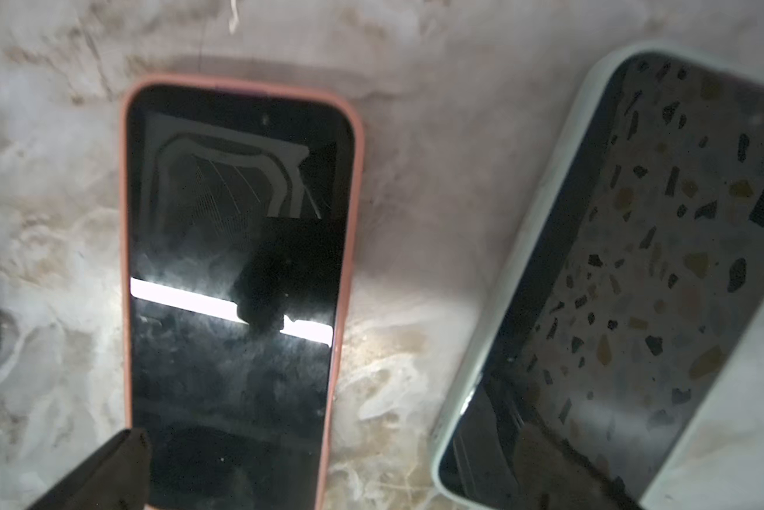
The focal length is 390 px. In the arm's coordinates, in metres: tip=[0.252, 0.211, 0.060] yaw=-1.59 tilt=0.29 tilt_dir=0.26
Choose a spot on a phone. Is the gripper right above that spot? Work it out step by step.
Phone: pixel (242, 158)
Where the gripper would land: (350, 352)
Offset right in the image ≈ -0.032 m
Offset up in the image ≈ 0.064 m
Image right, in the arm's axes = (cos(yaw), sin(yaw)) = (cos(-1.59), sin(-1.59)) = (-0.019, -1.000)
Image up, in the arm's axes = (-sin(yaw), cos(yaw)) = (1.000, -0.019)
Move = offset right · image right + offset up · image up = -0.032 · (-0.019, -1.000) + 0.064 · (1.000, -0.019) = (0.065, 0.031) m
New position = tip + move = (0.252, 0.211) + (0.065, 0.031) = (0.317, 0.242) m
Length of the move = √(0.065² + 0.031²) = 0.072 m
Lined up (within 0.02 m)? 0.072 ≥ 0.02, so no
